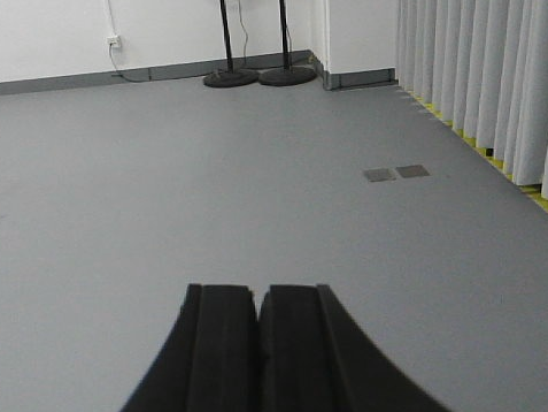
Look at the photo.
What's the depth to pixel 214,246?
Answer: Its depth is about 194.4 centimetres.
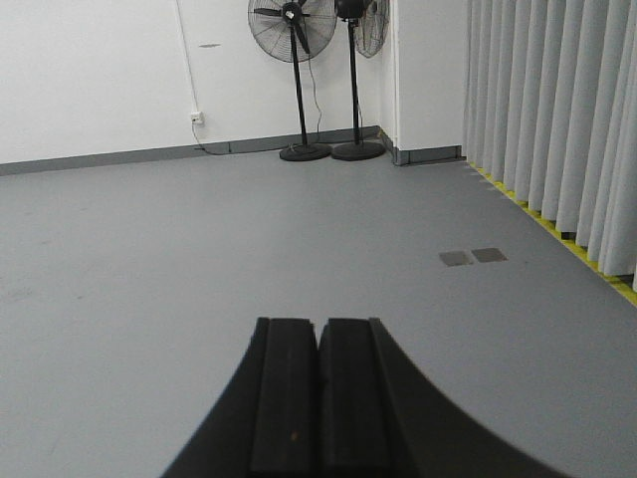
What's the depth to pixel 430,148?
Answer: Its depth is about 317.2 centimetres.
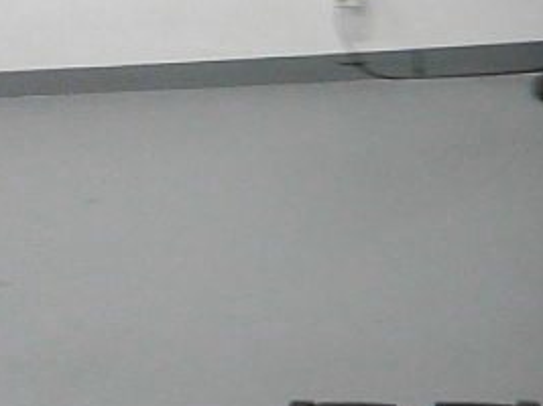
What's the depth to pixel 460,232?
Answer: Its depth is about 224.1 centimetres.
